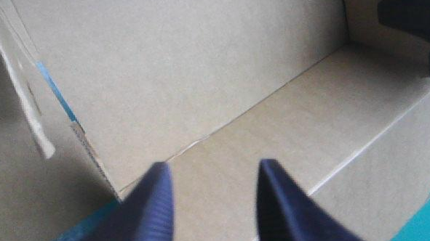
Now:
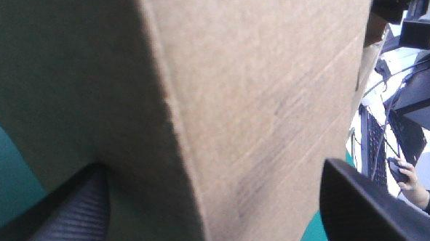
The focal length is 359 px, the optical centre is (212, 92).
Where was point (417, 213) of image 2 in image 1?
on the gripper
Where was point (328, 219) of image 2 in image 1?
on the gripper
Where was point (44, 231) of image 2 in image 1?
on the gripper
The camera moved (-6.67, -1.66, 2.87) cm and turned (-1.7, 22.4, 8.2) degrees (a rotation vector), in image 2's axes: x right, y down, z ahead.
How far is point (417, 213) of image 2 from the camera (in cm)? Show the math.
Same point in image 1: it moves with the camera, so can't triangulate
Estimated depth ≈ 8.4 cm
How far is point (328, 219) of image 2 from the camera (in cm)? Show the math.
Same point in image 1: it moves with the camera, so can't triangulate
Estimated depth ≈ 11.2 cm
